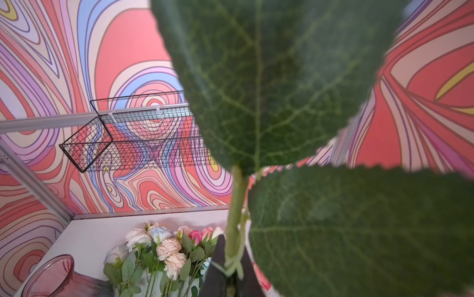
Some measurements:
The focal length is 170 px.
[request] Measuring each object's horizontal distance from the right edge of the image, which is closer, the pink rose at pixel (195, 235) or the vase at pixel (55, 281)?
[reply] the pink rose
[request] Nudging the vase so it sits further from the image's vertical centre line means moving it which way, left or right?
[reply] left
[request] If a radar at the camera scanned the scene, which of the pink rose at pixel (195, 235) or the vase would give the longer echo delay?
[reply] the pink rose
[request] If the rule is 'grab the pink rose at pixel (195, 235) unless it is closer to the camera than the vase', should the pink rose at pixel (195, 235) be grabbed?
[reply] yes
